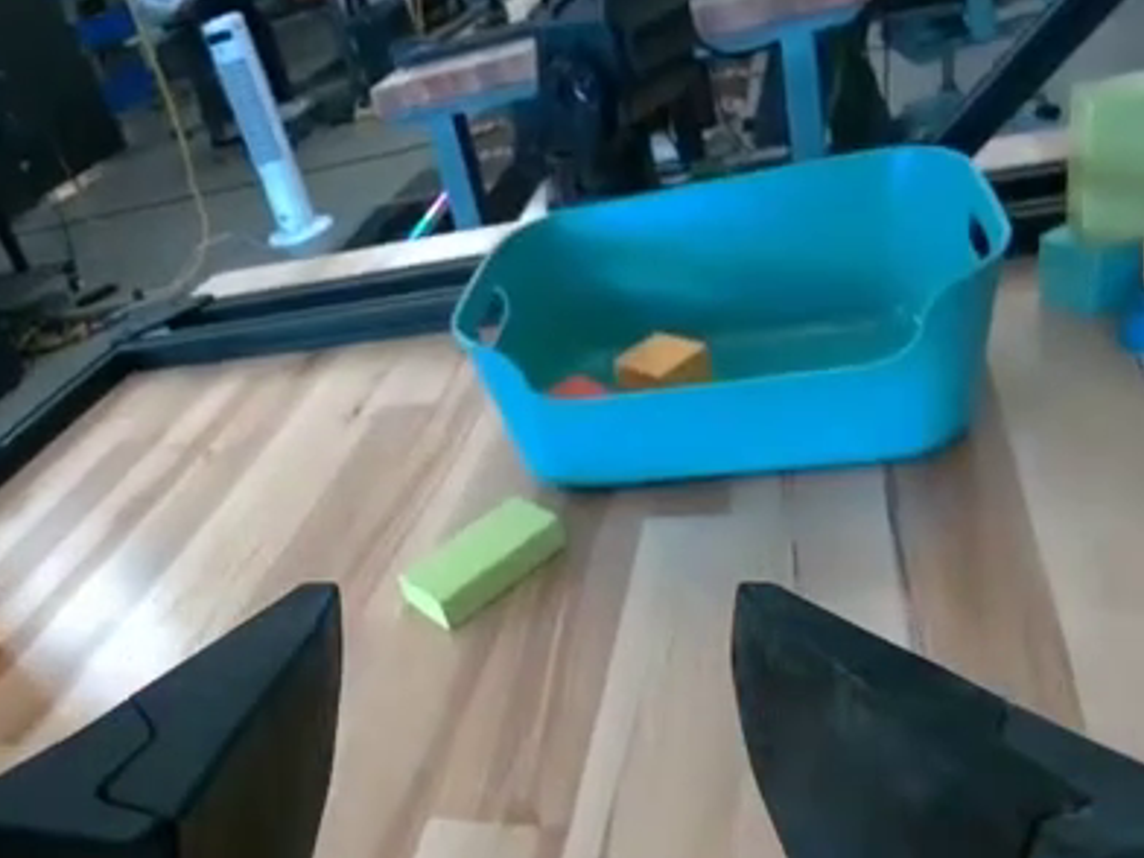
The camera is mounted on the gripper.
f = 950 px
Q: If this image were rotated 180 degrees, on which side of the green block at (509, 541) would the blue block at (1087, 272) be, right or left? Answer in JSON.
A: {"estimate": "left"}
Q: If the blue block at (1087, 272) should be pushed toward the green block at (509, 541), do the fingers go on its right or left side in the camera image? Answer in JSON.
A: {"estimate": "right"}
